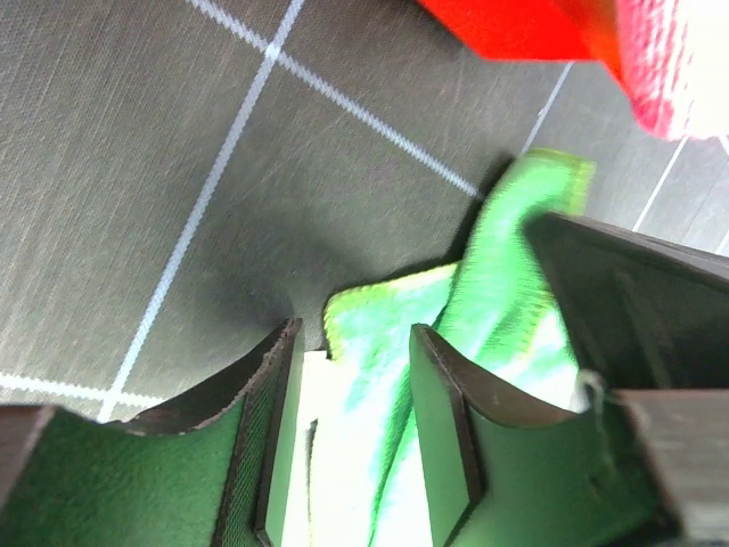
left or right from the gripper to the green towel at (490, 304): right
